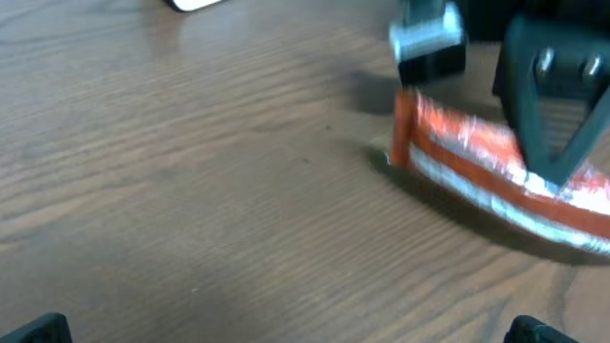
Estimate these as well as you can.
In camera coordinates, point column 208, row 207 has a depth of 28.1 centimeters.
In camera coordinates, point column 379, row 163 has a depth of 31.5 centimeters.
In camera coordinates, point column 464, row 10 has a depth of 26.5 centimeters.
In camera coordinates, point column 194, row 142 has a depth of 31.8 centimeters.
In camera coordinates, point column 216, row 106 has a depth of 34.8 centimeters.
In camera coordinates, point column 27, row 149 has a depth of 30.4 centimeters.
